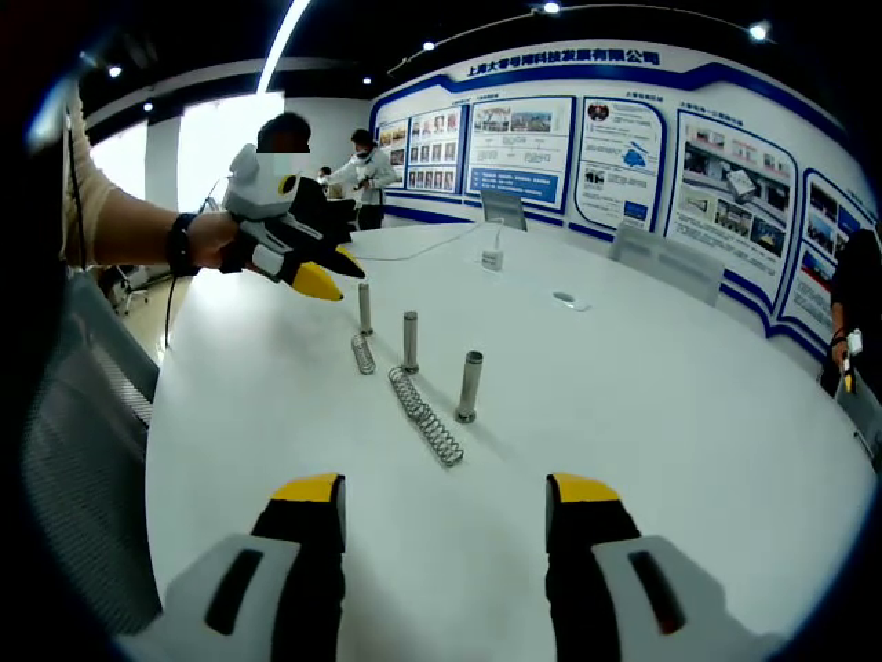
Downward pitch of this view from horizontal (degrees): 29°
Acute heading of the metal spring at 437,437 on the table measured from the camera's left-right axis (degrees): 61°
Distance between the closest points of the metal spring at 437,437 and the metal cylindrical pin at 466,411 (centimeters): 1.7 centimeters
